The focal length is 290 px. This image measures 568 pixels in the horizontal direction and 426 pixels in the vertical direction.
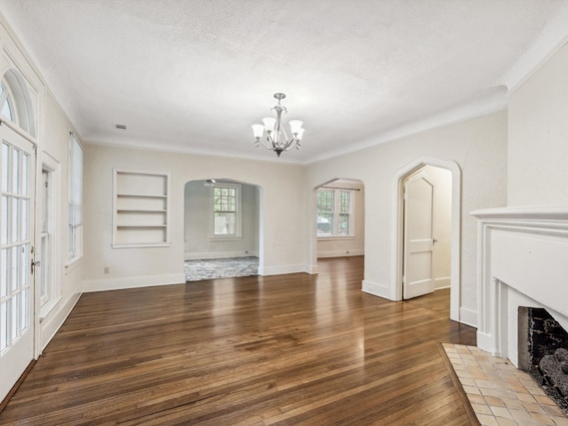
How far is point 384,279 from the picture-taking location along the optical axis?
4951 millimetres

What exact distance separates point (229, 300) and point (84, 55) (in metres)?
3.69

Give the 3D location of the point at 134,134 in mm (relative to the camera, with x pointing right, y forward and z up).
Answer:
(-2630, 5081, 1388)

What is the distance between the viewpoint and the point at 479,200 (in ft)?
11.8

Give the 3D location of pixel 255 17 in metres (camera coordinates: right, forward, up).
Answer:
(-0.20, 2.02, 1.38)

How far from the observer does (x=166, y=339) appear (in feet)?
10.6

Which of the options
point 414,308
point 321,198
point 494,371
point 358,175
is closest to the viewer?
point 494,371

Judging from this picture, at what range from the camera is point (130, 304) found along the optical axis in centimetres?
451

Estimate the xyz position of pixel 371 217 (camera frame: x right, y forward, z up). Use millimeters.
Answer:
(1608, 5222, -90)

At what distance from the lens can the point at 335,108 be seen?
373 centimetres

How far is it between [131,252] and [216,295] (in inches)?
76.9

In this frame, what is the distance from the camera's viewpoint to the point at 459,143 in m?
3.82

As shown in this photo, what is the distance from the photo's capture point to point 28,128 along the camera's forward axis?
264 centimetres

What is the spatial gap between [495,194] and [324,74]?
252 cm

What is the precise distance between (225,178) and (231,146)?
0.83 metres

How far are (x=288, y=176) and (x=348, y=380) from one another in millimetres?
5221

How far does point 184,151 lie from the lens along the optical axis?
5.96 metres

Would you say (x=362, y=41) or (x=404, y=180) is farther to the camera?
(x=404, y=180)

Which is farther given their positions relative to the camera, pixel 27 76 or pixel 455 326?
pixel 455 326

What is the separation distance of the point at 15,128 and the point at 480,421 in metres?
3.93

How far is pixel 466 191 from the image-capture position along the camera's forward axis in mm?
3741

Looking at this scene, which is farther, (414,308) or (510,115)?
(414,308)

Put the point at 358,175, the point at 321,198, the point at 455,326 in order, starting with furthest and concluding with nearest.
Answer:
the point at 321,198 → the point at 358,175 → the point at 455,326
